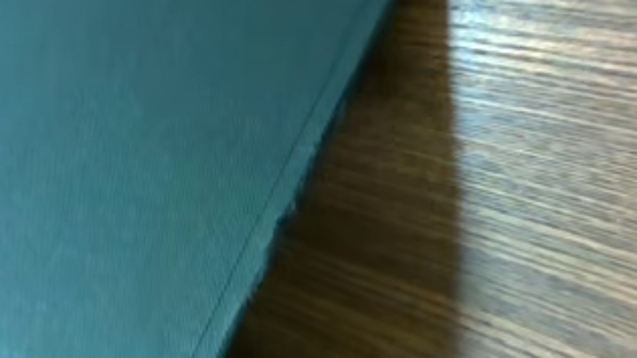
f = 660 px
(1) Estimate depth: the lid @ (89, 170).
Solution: about 16.2 cm
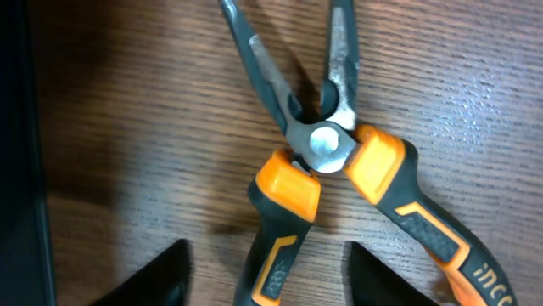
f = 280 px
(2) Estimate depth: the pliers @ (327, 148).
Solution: about 7.9 cm
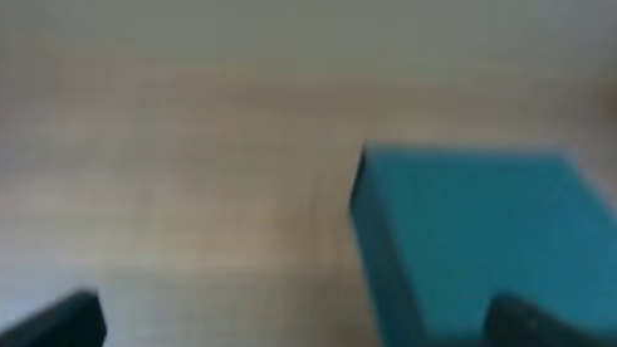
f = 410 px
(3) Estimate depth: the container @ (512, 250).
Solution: about 29.8 cm
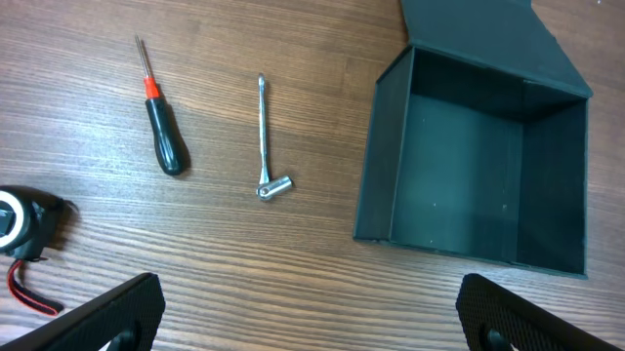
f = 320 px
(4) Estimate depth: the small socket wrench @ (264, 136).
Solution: about 32.0 cm
